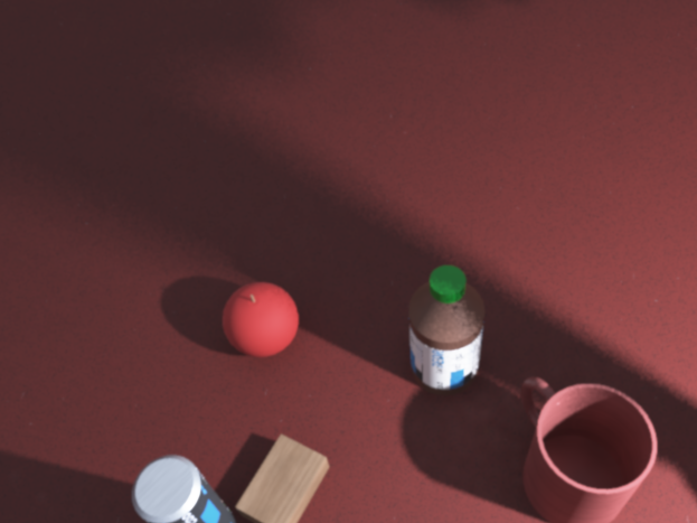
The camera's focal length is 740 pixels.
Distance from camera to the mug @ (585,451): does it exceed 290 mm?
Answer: Yep
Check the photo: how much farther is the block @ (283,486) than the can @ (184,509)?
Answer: Approx. 111 mm
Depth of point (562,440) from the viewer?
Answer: Approx. 680 mm
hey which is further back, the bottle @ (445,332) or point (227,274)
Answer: Point (227,274)
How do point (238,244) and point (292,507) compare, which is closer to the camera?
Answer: Point (292,507)
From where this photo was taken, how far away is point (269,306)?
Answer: Approx. 719 mm
